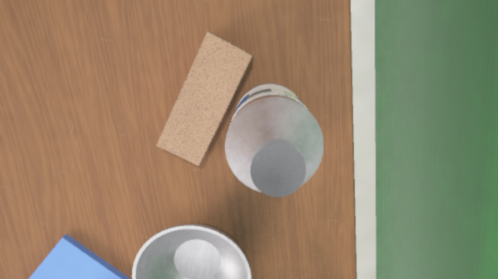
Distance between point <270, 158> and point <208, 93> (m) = 0.147
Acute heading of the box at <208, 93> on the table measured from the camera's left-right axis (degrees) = 63
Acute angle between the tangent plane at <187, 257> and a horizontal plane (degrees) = 0
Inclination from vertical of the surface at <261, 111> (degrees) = 29
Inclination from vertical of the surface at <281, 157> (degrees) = 90
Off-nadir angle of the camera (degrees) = 12
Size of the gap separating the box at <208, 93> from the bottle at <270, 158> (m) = 0.007
